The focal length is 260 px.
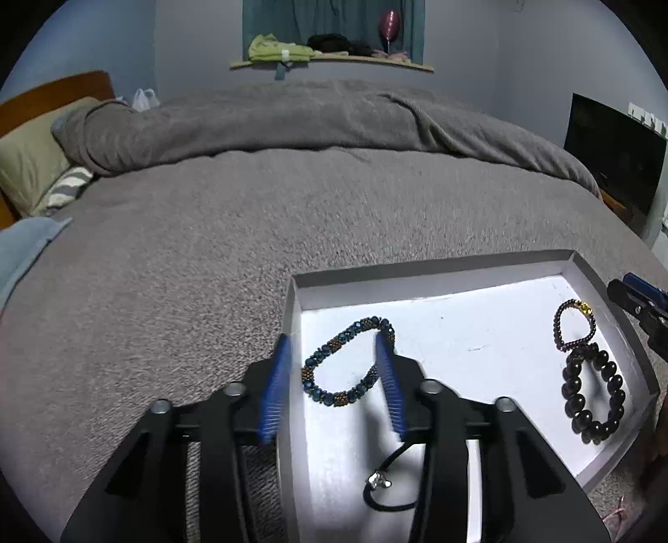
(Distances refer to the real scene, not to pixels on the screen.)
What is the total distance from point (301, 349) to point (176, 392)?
0.09 metres

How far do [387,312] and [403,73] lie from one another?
7.189 feet

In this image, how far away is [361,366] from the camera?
6.03 inches

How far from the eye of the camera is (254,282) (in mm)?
206

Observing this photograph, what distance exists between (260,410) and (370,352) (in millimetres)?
101

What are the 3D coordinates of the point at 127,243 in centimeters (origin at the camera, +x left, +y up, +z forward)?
(27.0, 4.2, 25.2)

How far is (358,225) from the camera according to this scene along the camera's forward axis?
270 millimetres

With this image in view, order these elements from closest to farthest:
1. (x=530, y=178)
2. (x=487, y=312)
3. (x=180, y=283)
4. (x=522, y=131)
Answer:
(x=487, y=312) → (x=180, y=283) → (x=530, y=178) → (x=522, y=131)

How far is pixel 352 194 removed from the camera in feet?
1.07

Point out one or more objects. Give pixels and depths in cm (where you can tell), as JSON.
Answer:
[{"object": "black bead bracelet", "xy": [593, 397]}, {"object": "white tray", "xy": [439, 272], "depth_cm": 18.1}, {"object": "grey blanket", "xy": [209, 251], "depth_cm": 23.8}, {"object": "dark red bracelet", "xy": [574, 326]}, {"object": "blue beaded bracelet", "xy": [349, 361]}]

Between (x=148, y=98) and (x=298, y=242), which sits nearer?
(x=298, y=242)

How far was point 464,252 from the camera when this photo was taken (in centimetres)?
23.6

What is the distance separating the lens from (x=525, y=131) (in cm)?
49.7

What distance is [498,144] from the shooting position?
48.3cm

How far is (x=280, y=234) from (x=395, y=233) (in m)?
0.12

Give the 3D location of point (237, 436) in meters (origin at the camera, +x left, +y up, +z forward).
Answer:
(0.028, -0.047, 0.061)

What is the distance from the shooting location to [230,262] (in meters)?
0.23

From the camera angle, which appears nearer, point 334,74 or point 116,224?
point 116,224
